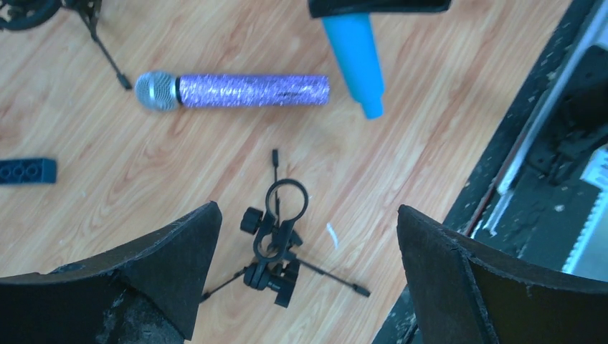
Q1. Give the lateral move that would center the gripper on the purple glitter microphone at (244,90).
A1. Estimate: 8.0 cm left.

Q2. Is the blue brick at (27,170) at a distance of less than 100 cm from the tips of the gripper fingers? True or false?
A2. True.

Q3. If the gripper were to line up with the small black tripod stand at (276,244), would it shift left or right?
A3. Easy: left.

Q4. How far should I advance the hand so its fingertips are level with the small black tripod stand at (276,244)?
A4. 8.4 cm from the fingertips.

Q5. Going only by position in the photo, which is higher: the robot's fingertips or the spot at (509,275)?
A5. The robot's fingertips are higher in the photo.

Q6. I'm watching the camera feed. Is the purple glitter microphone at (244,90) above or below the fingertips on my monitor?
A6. In the 2D image, the purple glitter microphone at (244,90) is above the fingertips.

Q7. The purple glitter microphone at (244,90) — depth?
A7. Depth: 38.2 cm.

